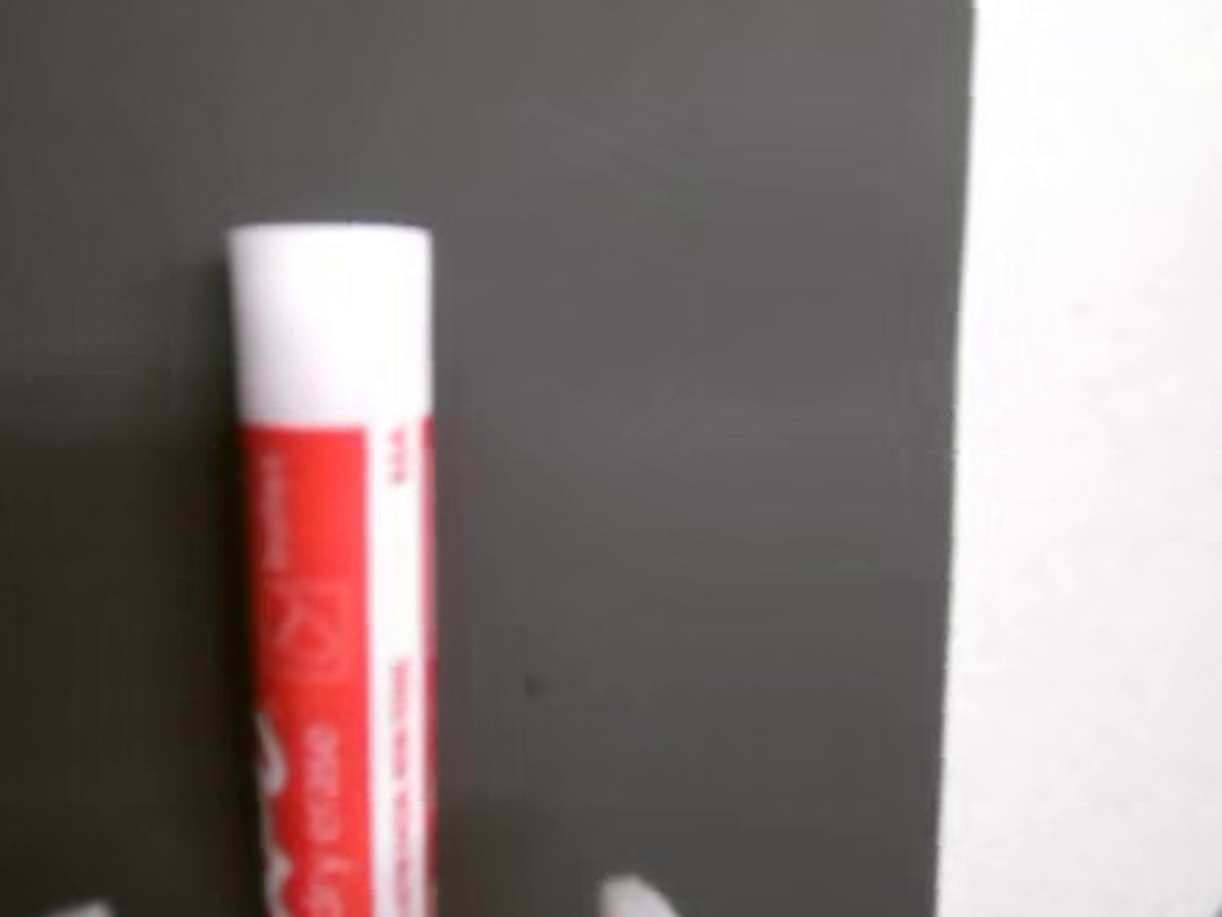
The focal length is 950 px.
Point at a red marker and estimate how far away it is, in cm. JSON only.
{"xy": [328, 296], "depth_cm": 8.5}
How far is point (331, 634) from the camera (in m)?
0.089
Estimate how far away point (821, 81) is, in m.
0.106
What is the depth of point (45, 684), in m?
0.108
